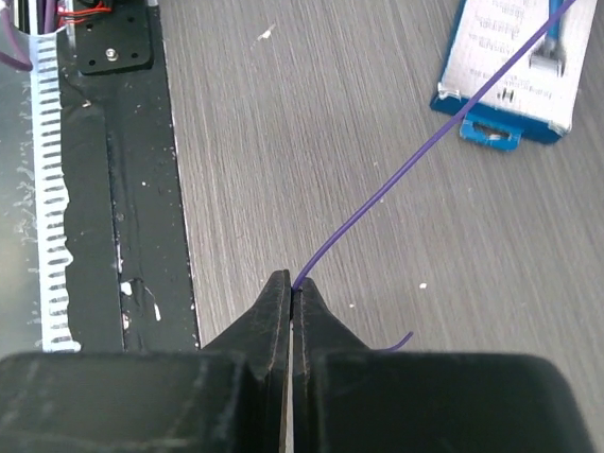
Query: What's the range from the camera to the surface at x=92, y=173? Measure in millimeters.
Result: 368 mm.
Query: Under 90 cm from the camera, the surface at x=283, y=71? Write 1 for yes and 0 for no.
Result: 1
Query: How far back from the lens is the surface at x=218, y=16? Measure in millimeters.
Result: The surface at x=218, y=16 sits about 410 mm away.
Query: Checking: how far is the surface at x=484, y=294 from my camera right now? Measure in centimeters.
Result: Approximately 34.6 cm.
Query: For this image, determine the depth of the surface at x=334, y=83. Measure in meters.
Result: 0.391 m, roughly.
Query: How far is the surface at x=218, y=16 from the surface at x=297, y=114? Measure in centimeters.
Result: I get 13.2 cm.
